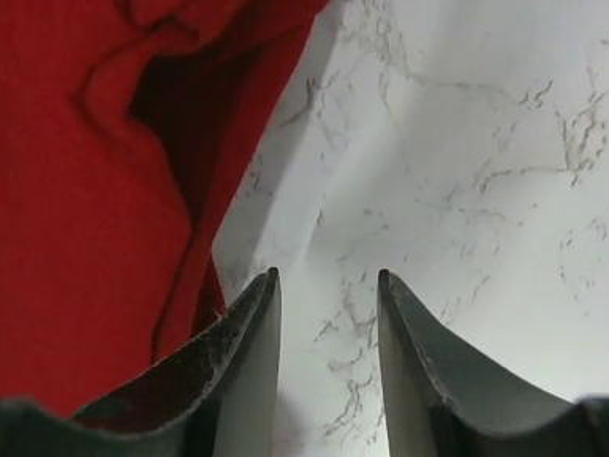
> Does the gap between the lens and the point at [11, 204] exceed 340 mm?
no
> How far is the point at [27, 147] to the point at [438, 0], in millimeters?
108 mm
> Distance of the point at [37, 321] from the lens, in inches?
6.8 in
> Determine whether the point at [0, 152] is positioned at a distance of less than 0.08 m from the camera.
no
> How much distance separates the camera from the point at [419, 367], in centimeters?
8.9 cm
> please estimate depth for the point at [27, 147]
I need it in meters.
0.157 m
